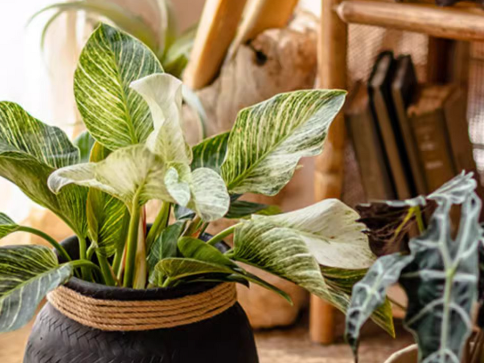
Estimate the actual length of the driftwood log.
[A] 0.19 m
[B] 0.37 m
[B]
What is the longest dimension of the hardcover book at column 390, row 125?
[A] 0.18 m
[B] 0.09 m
[A]
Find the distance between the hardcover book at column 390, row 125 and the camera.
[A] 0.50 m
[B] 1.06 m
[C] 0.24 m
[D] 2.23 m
[D]
